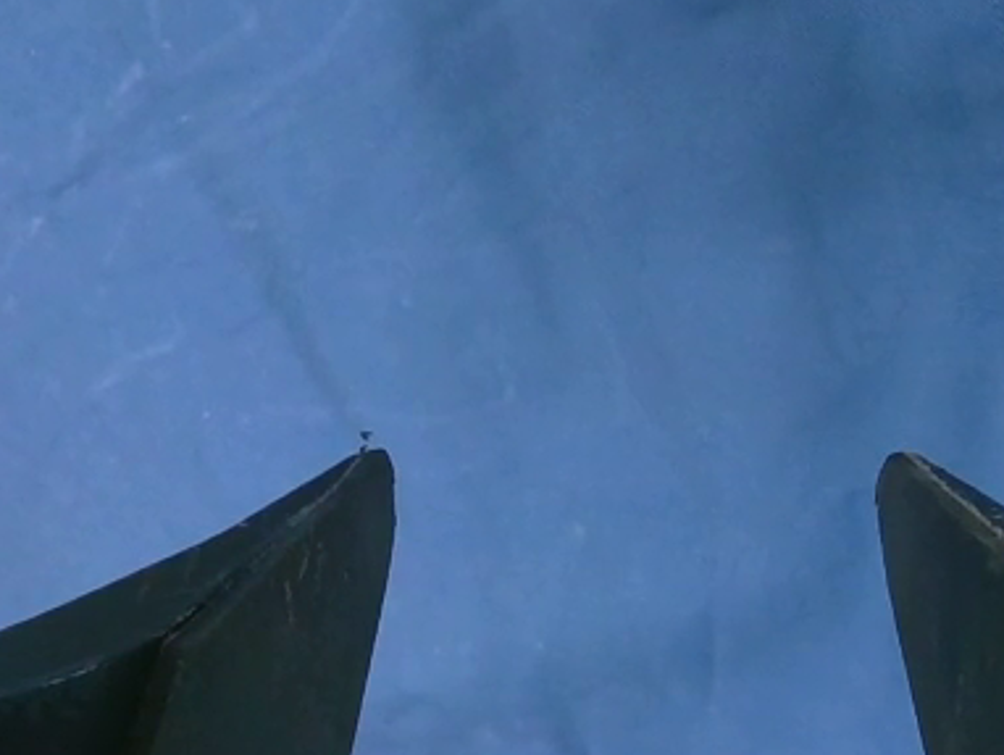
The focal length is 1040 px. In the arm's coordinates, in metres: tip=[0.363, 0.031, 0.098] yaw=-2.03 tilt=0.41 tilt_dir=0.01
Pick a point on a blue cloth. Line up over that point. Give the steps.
Blue cloth: at (545, 98)
Spot straight below the gripper: (713, 245)
Offset right in the picture ≈ -0.035 m
Offset up in the picture ≈ 0.030 m
Picture right, in the arm's axes = (cos(yaw), sin(yaw)) = (cos(-2.03), sin(-2.03)) = (-0.443, -0.896)
Picture up, in the arm's axes = (-sin(yaw), cos(yaw)) = (0.896, -0.443)
Move = offset right × picture right + offset up × picture up = -0.035 × (-0.443, -0.896) + 0.030 × (0.896, -0.443) = (0.042, 0.018) m
New position = tip + move = (0.363, 0.031) + (0.042, 0.018) = (0.405, 0.049) m
Length of the move = √(0.042² + 0.018²) = 0.046 m
Lined up to begin with (within 0.02 m)? 0.046 ≥ 0.02, so no
